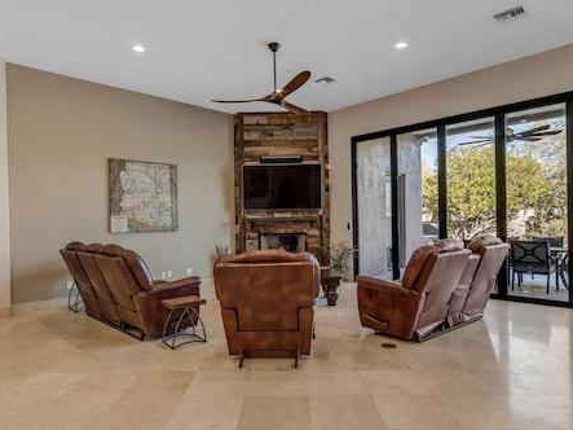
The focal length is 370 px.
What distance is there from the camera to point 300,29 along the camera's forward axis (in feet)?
14.3

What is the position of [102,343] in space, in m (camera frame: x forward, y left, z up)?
(3.77, 1.94, -1.36)

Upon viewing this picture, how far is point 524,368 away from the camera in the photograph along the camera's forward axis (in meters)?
3.12

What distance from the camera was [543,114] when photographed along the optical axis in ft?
17.7

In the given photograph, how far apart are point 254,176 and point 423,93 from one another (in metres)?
3.39

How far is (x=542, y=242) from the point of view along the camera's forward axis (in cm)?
533

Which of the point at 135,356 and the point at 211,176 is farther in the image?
the point at 211,176

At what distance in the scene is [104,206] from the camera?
586 cm

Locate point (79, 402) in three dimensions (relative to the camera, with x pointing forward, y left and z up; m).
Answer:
(2.55, 1.48, -1.34)

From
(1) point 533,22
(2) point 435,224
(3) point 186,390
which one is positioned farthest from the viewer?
(2) point 435,224

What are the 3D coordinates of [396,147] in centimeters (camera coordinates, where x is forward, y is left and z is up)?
(694, -203, 125)

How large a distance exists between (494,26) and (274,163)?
410cm

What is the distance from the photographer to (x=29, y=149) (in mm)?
5162

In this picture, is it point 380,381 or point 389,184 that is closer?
point 380,381

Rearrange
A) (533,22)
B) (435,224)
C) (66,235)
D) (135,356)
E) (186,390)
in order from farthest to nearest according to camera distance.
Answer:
(435,224)
(66,235)
(533,22)
(135,356)
(186,390)

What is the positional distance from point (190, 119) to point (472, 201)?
5189 millimetres

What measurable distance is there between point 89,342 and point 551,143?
6.46m

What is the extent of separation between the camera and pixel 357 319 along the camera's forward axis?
15.3 feet

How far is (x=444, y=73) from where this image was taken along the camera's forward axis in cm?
585

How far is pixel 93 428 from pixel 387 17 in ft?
15.2

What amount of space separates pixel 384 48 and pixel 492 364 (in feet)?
12.9

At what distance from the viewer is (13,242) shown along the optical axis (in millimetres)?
4955

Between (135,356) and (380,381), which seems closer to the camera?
(380,381)
